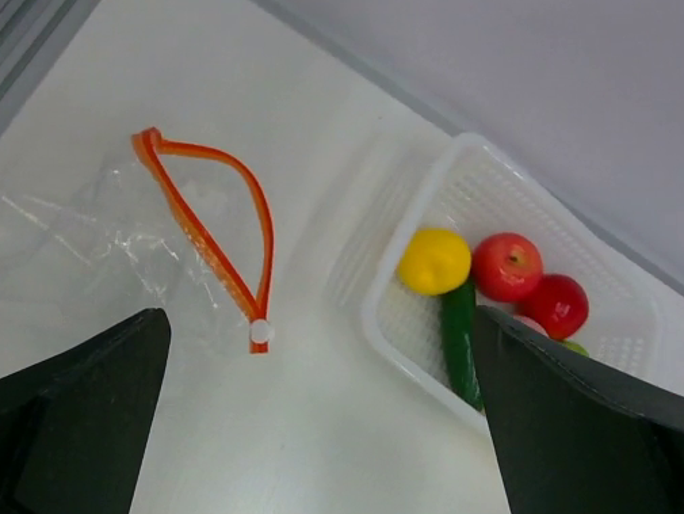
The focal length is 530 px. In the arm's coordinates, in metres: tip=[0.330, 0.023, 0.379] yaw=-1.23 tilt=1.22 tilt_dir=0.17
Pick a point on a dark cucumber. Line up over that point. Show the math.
Dark cucumber: pixel (457, 303)
Where the gripper would land: (143, 390)
Error right in the image ≈ 0.312 m
Error up in the image ≈ 0.097 m
Image right, in the arm's axes = (cos(yaw), sin(yaw)) = (cos(-1.23), sin(-1.23)) = (0.334, -0.942)
Image up, in the arm's axes = (-sin(yaw), cos(yaw)) = (0.942, 0.334)
Move = error right · image right + error up · image up = 0.312 · (0.334, -0.942) + 0.097 · (0.942, 0.334) = (0.196, -0.262) m
New position = tip + move = (0.330, 0.023) + (0.196, -0.262) = (0.526, -0.239) m
Length of the move = √(0.196² + (-0.262)²) = 0.327 m
Lined up already (within 0.02 m)? 0.327 ≥ 0.02, so no
